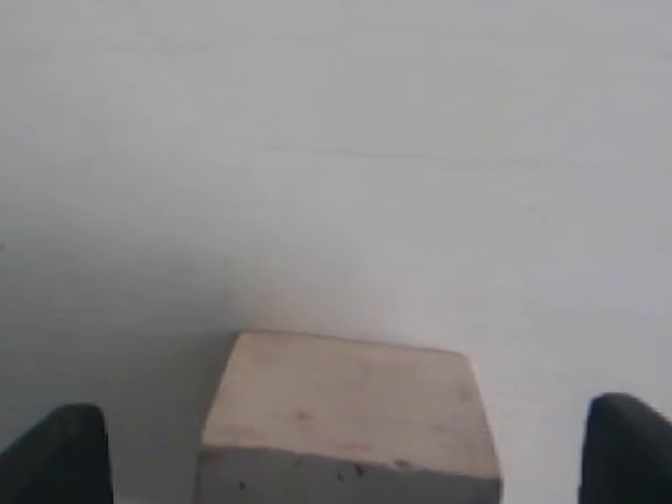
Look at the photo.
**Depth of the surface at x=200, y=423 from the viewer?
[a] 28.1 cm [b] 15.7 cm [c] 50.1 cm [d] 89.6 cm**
b

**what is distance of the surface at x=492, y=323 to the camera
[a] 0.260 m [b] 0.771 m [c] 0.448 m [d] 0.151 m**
d

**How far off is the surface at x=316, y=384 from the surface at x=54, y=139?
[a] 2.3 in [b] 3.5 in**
a

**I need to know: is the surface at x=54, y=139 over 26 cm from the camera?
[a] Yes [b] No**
b

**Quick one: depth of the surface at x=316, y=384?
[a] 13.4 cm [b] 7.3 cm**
a

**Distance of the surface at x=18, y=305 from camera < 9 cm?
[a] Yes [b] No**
b

